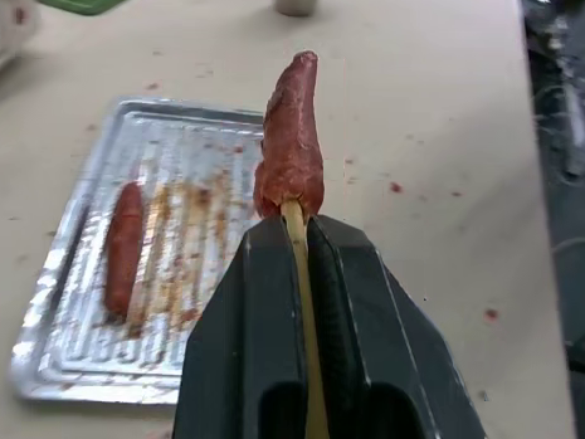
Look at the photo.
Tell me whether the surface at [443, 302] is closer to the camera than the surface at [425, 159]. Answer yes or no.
yes
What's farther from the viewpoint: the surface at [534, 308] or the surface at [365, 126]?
surface at [365, 126]
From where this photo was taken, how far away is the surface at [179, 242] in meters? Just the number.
0.277
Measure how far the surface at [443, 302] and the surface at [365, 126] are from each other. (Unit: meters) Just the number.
0.160
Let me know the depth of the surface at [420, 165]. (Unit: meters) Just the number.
0.355
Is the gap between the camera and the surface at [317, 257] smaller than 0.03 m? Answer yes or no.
no
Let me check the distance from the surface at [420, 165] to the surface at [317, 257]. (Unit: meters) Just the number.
0.289
